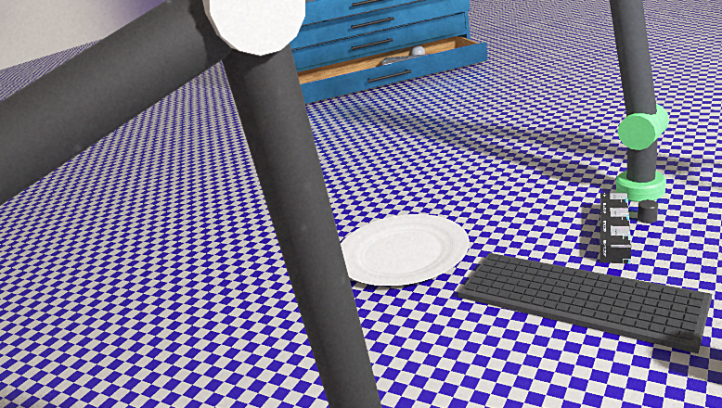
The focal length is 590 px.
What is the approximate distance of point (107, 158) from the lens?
6.628ft

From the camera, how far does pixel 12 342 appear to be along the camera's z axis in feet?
3.635

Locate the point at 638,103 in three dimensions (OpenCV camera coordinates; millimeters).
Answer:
(522, -189, 1107)

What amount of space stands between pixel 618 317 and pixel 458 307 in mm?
244

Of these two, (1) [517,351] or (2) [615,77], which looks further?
(2) [615,77]

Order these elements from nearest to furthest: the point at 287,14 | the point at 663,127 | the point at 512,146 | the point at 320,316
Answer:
the point at 287,14 < the point at 320,316 < the point at 663,127 < the point at 512,146

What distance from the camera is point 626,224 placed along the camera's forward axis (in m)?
1.040

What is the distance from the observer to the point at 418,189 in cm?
139.6

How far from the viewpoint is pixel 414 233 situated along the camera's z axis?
1208 mm

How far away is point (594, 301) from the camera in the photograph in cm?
90.4

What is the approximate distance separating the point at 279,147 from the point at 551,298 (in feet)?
2.117

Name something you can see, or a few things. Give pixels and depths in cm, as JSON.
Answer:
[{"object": "plate", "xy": [404, 249], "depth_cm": 115.7}, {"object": "cylinder", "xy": [648, 211], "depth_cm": 108.9}, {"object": "keyboard", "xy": [592, 300], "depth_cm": 90.5}, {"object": "box", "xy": [614, 229], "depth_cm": 103.4}]

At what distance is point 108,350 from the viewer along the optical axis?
103.6 centimetres

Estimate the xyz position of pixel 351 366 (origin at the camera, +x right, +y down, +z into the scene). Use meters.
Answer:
(-0.008, 0.144, 0.524)

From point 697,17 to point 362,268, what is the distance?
2067mm

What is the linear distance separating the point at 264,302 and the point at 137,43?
2.539ft

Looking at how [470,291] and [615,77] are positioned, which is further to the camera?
[615,77]

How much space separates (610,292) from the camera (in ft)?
3.002
